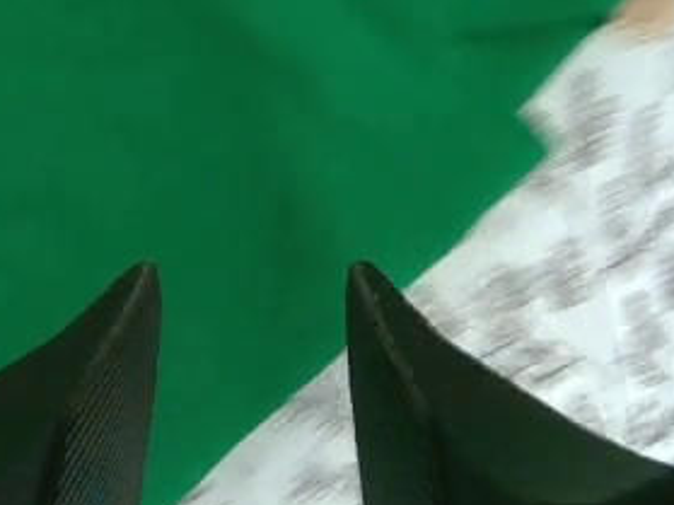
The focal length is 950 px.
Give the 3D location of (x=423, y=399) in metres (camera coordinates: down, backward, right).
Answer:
(0.014, -0.094, 0.008)

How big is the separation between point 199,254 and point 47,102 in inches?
2.04

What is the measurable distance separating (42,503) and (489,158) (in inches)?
7.11

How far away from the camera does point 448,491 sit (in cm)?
7.3

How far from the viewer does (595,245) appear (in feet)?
0.85

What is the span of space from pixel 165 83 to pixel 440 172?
7.0cm

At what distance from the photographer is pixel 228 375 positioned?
0.24m

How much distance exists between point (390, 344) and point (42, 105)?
0.14 meters

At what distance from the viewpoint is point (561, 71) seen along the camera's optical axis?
0.819ft

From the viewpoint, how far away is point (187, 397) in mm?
236

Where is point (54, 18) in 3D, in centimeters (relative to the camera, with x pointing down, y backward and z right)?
(-5.5, -21.5, -6.6)

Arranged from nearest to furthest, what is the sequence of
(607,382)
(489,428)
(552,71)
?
(489,428) < (552,71) < (607,382)

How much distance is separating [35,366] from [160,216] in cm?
13.1

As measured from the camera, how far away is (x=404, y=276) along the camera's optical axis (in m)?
0.24

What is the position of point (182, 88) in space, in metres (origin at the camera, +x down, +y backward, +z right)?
(-0.039, -0.224, -0.037)

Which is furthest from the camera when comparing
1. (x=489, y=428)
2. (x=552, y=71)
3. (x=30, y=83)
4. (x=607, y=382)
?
(x=607, y=382)

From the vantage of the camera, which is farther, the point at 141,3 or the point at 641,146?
the point at 641,146

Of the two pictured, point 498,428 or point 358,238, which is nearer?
point 498,428

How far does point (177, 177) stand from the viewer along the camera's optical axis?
0.23 meters

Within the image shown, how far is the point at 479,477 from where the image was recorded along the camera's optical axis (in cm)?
7.2

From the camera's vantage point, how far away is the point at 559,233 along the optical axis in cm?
25.7

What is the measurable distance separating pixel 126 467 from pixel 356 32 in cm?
13.9

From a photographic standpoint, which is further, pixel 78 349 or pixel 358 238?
pixel 358 238
